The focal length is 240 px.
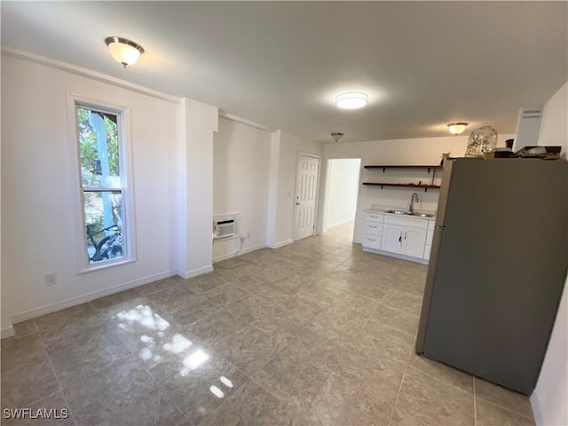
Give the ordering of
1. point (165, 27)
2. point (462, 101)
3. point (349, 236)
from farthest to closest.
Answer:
point (349, 236) → point (462, 101) → point (165, 27)

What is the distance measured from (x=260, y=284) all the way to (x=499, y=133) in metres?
4.70

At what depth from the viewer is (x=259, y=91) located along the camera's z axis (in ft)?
8.54

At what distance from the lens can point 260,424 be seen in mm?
1404

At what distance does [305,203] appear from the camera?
5.75 m

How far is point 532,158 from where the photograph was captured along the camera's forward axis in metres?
1.65

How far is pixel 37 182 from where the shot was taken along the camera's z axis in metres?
2.17

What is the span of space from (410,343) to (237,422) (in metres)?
1.64

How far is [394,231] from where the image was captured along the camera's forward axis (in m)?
4.59

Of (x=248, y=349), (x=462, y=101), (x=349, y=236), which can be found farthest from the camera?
(x=349, y=236)

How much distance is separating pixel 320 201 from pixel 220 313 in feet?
14.0

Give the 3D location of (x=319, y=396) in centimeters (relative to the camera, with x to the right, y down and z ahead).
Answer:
(25, 125, 161)

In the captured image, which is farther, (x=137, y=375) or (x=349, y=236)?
(x=349, y=236)

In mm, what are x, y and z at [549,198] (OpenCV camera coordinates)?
(1742, -96, 1541)

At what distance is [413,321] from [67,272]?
3.67 meters

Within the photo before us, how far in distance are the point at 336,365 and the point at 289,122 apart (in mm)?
3432

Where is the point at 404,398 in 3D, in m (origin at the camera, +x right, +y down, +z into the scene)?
(0.84, 1.29, 1.64)

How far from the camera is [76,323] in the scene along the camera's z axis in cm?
222

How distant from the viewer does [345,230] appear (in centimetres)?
712

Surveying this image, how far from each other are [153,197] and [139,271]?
3.13 ft

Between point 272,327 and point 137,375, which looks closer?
point 137,375

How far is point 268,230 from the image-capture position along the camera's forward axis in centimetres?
498

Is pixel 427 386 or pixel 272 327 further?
pixel 272 327
